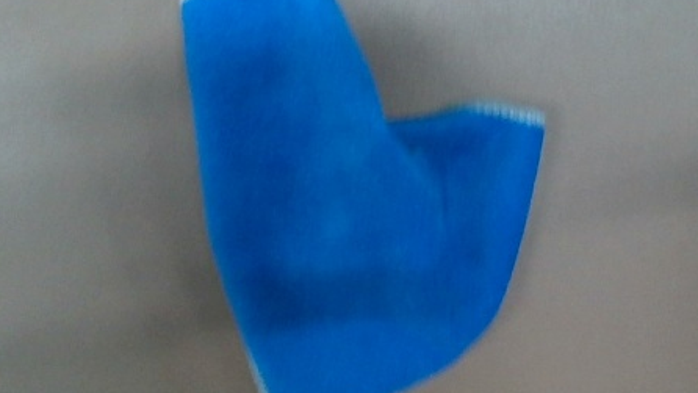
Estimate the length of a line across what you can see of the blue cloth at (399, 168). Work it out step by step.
Real span ~ 16.0 cm
Opposite edges: (205, 195), (540, 150)
Apparent span = sqrt((540 - 205)**2 + (195 - 150)**2) = 338 px
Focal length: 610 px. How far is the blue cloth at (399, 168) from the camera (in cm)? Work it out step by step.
Distance from the camera = focal length * real span / apparent span = 610 * 16.0 / 338 = 28.9 cm
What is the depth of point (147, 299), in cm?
32.9
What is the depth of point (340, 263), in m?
0.29
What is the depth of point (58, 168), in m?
0.31
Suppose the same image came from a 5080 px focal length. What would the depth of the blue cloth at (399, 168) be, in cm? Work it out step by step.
Distance from the camera = focal length * real span / apparent span = 5080 * 16.0 / 338 = 240.5 cm
